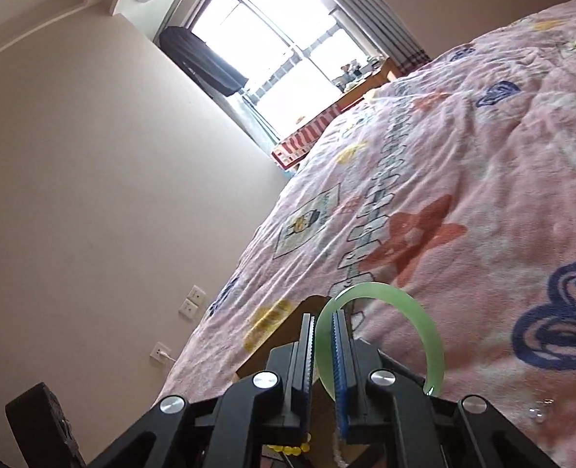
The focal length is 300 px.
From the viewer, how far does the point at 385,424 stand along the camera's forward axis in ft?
0.21

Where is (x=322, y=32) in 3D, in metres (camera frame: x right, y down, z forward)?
(0.254, -1.779, 2.190)

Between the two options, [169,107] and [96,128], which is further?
[169,107]

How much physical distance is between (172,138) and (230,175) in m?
0.47

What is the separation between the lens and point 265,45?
2.48 metres

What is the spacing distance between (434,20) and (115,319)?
7.911 feet

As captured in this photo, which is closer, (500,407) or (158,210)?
(500,407)

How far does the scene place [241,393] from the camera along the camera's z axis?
73mm

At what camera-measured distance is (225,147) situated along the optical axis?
2.02 m

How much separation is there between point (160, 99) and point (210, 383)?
1.88 m

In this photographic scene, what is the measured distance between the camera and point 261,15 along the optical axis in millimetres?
2253

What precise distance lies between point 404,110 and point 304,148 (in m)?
1.50

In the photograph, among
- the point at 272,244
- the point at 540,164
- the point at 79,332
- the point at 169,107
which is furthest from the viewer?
the point at 169,107

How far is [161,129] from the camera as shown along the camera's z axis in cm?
172.8

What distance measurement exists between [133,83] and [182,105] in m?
0.40

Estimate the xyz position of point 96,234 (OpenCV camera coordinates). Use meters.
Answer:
(-1.010, -0.010, 1.340)

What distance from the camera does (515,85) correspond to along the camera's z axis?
453mm

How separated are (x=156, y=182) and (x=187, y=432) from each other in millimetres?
1782

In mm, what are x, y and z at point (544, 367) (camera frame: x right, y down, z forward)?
(206, 108, 157)

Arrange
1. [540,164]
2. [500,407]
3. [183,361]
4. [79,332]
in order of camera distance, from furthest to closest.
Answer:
[79,332] → [183,361] → [540,164] → [500,407]

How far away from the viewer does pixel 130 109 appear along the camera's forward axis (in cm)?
160.7

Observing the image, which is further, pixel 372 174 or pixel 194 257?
pixel 194 257

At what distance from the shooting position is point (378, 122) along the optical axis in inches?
34.95
